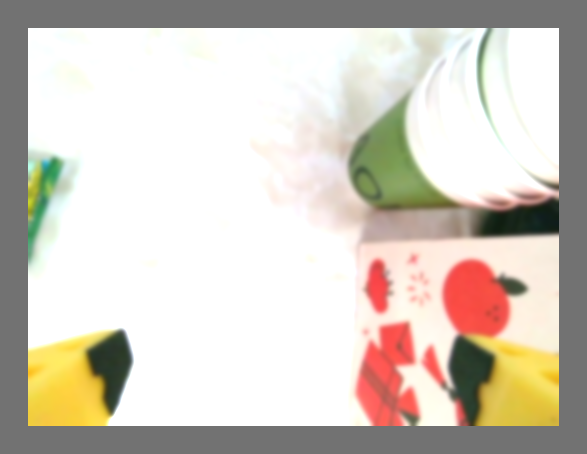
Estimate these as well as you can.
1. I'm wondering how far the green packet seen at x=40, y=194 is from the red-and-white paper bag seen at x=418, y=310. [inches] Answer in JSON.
{"answer_in": 8.9}
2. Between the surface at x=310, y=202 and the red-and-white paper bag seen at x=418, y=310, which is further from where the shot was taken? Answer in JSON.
{"answer": "surface at x=310, y=202"}
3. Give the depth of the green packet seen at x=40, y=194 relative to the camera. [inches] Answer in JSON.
{"answer_in": 7.2}
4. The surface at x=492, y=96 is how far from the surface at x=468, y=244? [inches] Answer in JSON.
{"answer_in": 2.8}
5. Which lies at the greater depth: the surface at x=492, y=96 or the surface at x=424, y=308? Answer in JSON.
{"answer": "surface at x=424, y=308"}
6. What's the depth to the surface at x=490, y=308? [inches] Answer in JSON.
{"answer_in": 5.7}
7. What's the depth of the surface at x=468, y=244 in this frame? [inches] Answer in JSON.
{"answer_in": 6.5}
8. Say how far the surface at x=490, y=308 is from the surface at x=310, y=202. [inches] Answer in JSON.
{"answer_in": 5.6}
